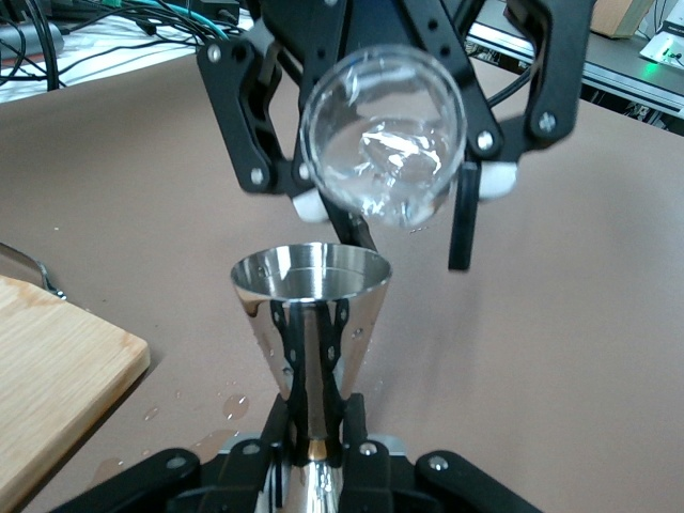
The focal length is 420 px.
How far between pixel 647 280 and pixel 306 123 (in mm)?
432

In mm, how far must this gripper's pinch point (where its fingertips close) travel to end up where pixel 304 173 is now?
100

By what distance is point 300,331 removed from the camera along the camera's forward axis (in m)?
0.10

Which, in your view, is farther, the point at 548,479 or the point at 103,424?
the point at 548,479

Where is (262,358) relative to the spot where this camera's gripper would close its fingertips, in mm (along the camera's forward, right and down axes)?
(86, -40, -3)

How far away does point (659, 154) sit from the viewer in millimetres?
783

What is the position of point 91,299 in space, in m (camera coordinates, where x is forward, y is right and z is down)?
(0.251, -0.155, 0.024)

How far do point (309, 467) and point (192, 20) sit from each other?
735 mm

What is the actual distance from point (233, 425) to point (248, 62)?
0.17 metres

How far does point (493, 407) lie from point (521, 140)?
6.98 inches

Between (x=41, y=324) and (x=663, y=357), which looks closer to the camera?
(x=41, y=324)

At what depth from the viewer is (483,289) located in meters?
0.35

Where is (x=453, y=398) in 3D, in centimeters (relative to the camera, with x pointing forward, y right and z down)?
(26.2, 6.8, 8.7)

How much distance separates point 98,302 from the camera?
0.821ft

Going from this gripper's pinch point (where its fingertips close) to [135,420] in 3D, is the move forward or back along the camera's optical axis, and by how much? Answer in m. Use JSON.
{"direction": "forward", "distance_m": 0.041}

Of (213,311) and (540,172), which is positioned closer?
(213,311)

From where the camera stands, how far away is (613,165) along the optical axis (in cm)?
67.1

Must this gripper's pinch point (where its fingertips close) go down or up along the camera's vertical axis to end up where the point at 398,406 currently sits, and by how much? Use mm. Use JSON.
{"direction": "down", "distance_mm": 25}

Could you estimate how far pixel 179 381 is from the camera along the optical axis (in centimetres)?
22.6

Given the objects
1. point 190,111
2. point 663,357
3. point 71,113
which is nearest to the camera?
point 663,357

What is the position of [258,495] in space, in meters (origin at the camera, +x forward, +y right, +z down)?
(0.092, -0.020, 0.052)

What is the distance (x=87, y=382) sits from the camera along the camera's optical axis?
0.20 m

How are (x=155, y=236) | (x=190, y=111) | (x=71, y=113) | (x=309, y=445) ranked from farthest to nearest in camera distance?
(x=190, y=111)
(x=71, y=113)
(x=155, y=236)
(x=309, y=445)

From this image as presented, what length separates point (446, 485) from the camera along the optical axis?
100mm

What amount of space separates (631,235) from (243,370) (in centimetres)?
48.5

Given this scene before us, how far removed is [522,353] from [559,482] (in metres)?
0.09

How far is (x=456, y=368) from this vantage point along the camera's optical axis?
0.28 meters
